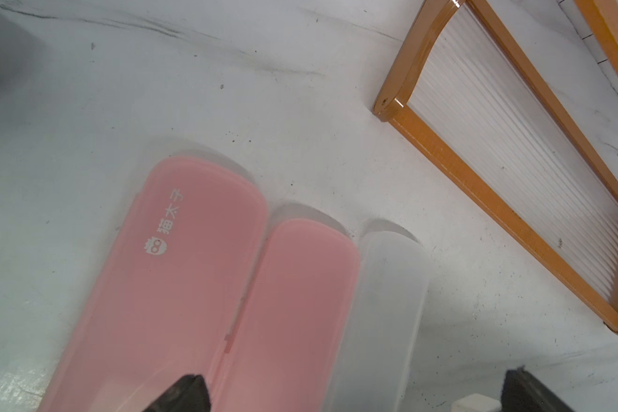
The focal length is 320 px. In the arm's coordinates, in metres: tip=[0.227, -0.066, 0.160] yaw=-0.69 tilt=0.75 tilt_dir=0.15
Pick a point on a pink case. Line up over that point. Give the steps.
Pink case: pixel (153, 327)
Going straight down, the gripper lands at: (234, 297)
Error right in the picture ≈ -0.047 m
Error up in the picture ≈ -0.012 m
Picture right, in the arm's axes = (cos(yaw), sin(yaw)) = (cos(-0.69), sin(-0.69)) = (0.771, -0.637)
Picture up, in the arm's axes = (-sin(yaw), cos(yaw)) = (0.637, 0.771)
Move = error right · picture right + error up · picture up = -0.047 · (0.771, -0.637) + (-0.012) · (0.637, 0.771) = (-0.044, 0.021) m
New position = tip + move = (0.227, -0.066) + (-0.044, 0.021) = (0.183, -0.045) m
Distance to move = √((-0.044)² + 0.021²) = 0.049 m
Lined up before the move (within 0.02 m)? 0.049 ≥ 0.02, so no
